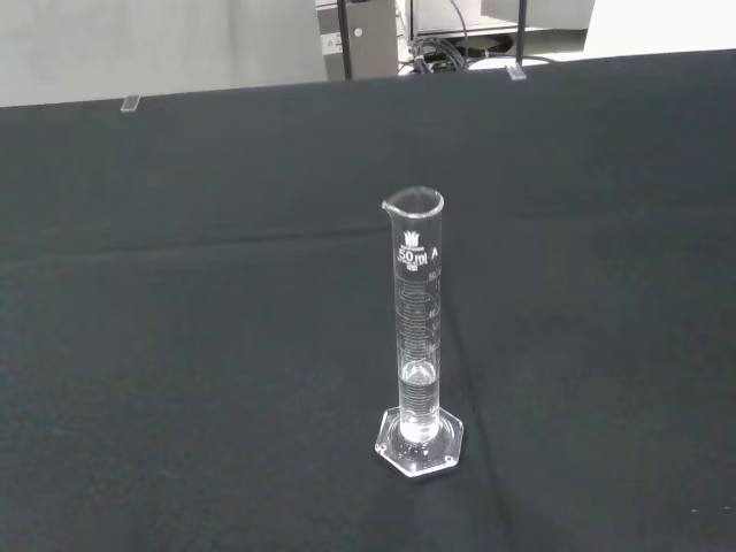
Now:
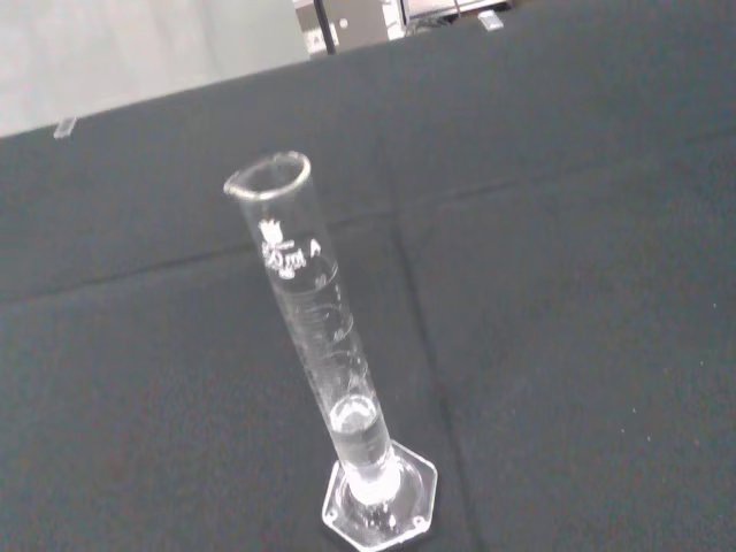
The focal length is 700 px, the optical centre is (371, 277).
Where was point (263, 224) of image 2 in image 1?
[407, 233]
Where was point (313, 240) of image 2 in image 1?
[435, 248]
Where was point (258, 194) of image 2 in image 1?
[407, 214]
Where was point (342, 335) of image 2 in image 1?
[433, 314]
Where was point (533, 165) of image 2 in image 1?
[544, 202]
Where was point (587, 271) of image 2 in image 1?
[582, 294]
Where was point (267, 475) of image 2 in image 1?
[330, 414]
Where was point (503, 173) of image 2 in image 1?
[520, 205]
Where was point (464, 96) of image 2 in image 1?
[489, 133]
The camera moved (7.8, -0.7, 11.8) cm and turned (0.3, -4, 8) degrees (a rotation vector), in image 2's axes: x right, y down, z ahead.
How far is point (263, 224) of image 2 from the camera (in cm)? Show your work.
Match in image 1: (407, 233)
Lens distortion: small
Without the rotation = (407, 233) rotated by (-0.3, 4, -8) degrees = (450, 228)
Disparity in x = 450 - 263 = 187 px
Pixels from centre = 450 - 371 = 79 px
Depth = (focal length × move right - pixels from centre × move ahead) / disparity = (700 × 7.8 - 79 × 11.8) / 187 = (5460 - 932.2) / 187 = 4527.8 / 187 = 24.2 cm
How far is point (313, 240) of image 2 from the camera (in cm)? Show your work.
Match in image 1: (435, 248)
Lens distortion: small
Without the rotation = (435, 248) rotated by (-0.3, 4, -8) degrees = (480, 239)
Disparity in x = 480 - 313 = 167 px
Pixels from centre = 480 - 371 = 109 px
Depth = (focal length × move right - pixels from centre × move ahead) / disparity = (700 × 7.8 - 109 × 11.8) / 167 = (5460 - 1286.2) / 167 = 4173.8 / 167 = 25.0 cm
